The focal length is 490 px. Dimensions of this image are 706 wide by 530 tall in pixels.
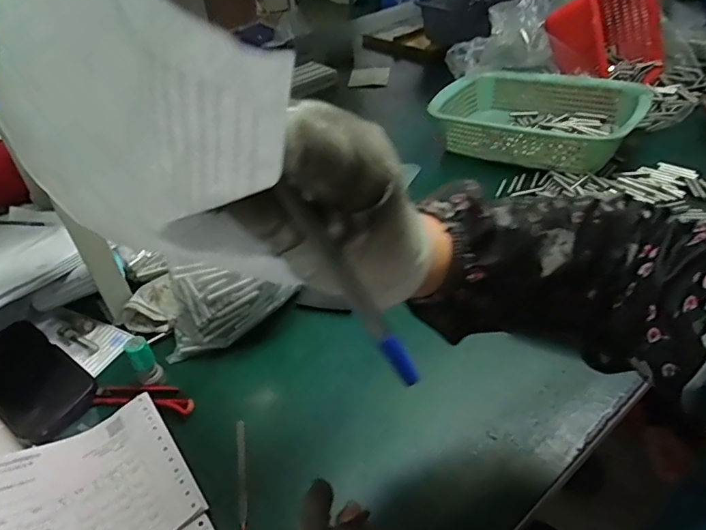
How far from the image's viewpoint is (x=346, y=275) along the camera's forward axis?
18.2 centimetres

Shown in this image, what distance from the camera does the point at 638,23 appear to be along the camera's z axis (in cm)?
107.2

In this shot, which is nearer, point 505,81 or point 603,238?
point 603,238

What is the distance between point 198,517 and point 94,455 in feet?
0.403

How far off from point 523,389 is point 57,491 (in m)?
0.416

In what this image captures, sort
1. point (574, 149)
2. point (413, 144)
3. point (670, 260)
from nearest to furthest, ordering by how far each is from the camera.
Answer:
point (670, 260), point (574, 149), point (413, 144)

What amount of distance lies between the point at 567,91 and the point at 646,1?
39.2cm

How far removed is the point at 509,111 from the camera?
0.942m

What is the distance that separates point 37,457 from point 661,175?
0.845m

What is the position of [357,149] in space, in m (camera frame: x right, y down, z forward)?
(0.001, -0.039, 0.167)

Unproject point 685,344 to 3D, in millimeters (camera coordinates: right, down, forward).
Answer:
(172, 41, 265)

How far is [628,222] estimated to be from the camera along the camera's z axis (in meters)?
0.288

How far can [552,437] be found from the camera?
429 mm

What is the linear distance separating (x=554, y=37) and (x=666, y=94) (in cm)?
25.9

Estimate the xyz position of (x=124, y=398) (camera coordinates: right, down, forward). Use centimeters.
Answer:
(-22.5, 13.1, 47.3)

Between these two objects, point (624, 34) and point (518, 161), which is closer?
point (518, 161)

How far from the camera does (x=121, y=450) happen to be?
42.9 cm

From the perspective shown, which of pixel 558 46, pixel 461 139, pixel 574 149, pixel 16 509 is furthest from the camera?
pixel 558 46

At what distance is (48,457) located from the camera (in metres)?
0.415

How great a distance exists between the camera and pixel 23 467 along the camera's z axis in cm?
40.1

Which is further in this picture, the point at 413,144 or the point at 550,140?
the point at 413,144

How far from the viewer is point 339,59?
126.8 cm

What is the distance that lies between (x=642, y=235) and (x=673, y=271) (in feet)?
0.089
